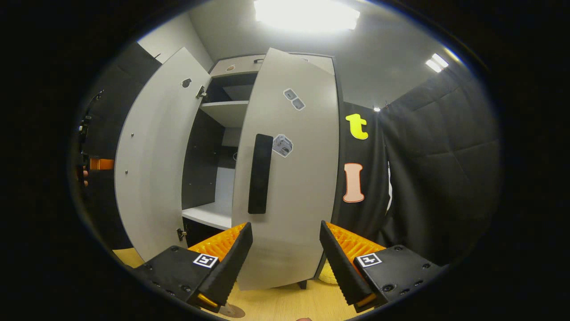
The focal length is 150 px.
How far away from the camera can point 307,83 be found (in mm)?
387

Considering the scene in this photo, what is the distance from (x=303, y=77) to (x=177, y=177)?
57.8 cm

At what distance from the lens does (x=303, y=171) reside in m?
0.35

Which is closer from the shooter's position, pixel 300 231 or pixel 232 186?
pixel 300 231

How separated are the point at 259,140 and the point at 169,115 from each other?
32.5 cm

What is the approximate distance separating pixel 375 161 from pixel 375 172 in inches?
4.12

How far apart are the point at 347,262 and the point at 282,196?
0.28 meters

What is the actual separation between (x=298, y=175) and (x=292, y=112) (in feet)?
0.64

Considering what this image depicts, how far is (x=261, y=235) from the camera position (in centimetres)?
32.1

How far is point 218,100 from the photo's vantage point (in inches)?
23.11

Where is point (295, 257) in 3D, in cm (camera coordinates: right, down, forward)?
(3.1, 29.9, 31.9)

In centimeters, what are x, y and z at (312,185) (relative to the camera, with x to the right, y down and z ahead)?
(6.8, 6.0, 34.4)

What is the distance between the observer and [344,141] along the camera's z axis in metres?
0.36

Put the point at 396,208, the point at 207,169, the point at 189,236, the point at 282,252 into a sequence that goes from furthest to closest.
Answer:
1. the point at 396,208
2. the point at 207,169
3. the point at 189,236
4. the point at 282,252

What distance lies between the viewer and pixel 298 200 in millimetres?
338

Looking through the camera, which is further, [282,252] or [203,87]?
[203,87]

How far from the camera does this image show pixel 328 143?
36.0 cm

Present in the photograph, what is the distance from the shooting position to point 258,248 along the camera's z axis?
0.32 meters

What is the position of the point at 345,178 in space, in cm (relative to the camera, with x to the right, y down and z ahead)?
(42.2, 11.6, 92.8)

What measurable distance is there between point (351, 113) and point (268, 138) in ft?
3.50

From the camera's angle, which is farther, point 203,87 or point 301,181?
point 203,87

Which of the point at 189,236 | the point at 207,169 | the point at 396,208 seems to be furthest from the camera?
the point at 396,208

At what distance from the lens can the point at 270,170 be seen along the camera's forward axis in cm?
34.4
